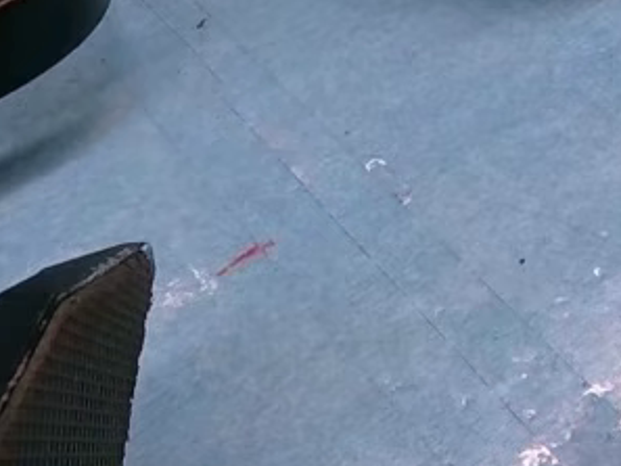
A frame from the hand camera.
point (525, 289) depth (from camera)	144 mm.
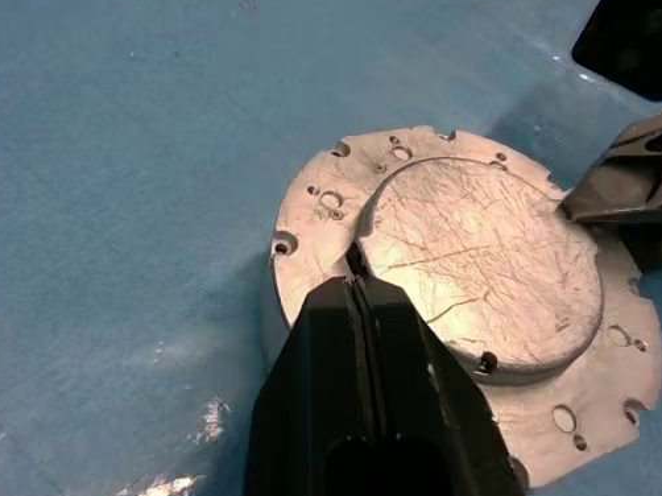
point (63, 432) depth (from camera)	118 mm.
